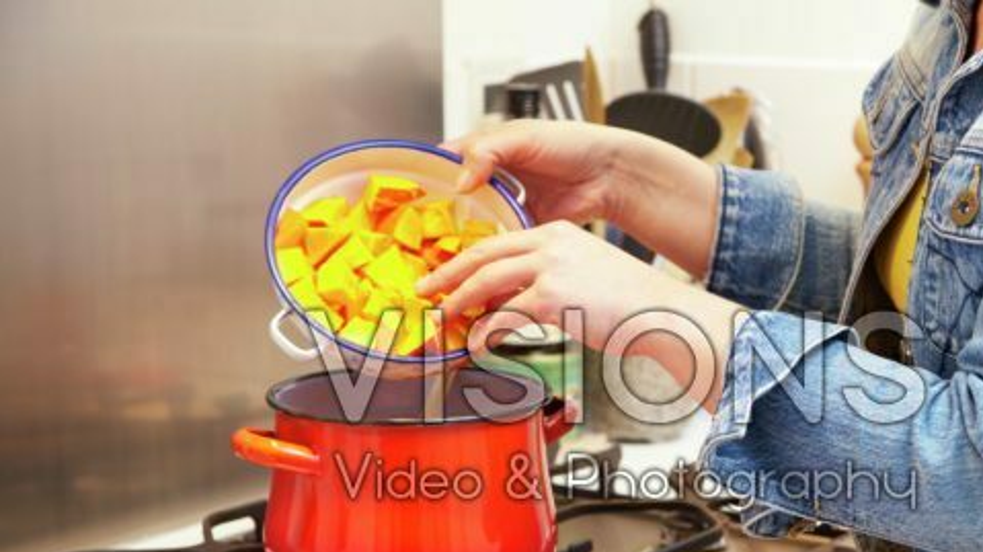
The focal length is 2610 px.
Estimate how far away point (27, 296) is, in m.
2.048
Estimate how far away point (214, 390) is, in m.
2.258
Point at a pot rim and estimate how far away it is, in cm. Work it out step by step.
Pixel: (415, 421)
Edge pixels: (265, 401), (557, 399)
Span in the image = sqrt((557 - 265)^2 + (401 - 399)^2) = 292 px
Real span: about 20.0 cm
Depth = focal length * real span / span in the image = 2610 * 20.0 / 292 = 178.8 cm
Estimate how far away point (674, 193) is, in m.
2.051
